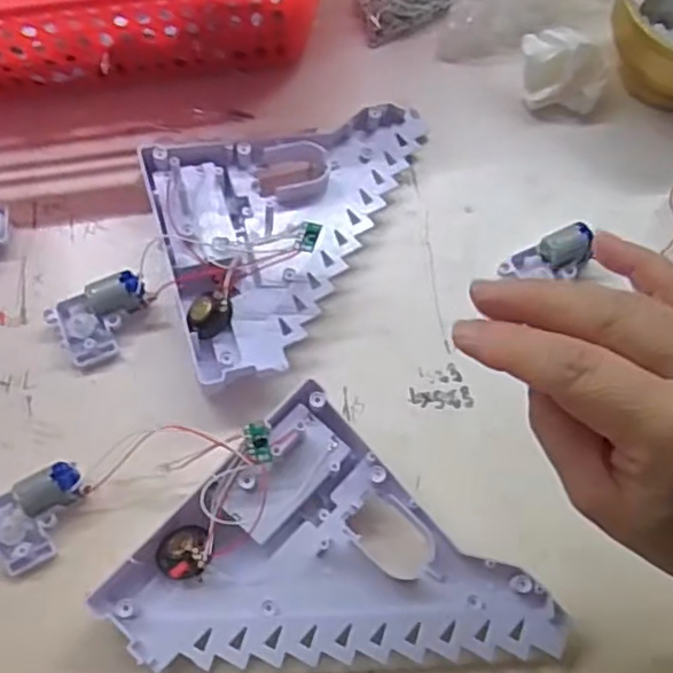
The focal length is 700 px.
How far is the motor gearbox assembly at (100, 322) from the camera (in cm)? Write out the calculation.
Edge pixels: (63, 345), (148, 292)
Actual size ≈ 5.1 cm
Size in the image = √((148 - 63)² + (345 - 292)²) = 100 px
Distance = focal length × actual size / size in the image = 700 × 5.1 / 100 = 35.7 cm
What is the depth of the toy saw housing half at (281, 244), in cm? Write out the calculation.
Edge pixels: (147, 196), (426, 127)
Actual size ≈ 15.1 cm
Size in the image = √((426 - 147)² + (196 - 127)²) = 287 px
Distance = focal length × actual size / size in the image = 700 × 15.1 / 287 = 36.8 cm
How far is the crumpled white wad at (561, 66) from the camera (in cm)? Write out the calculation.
Edge pixels: (522, 69), (611, 69)
Actual size ≈ 5.1 cm
Size in the image = 611 - 522 = 89 px
Distance = focal length × actual size / size in the image = 700 × 5.1 / 89 = 40.1 cm
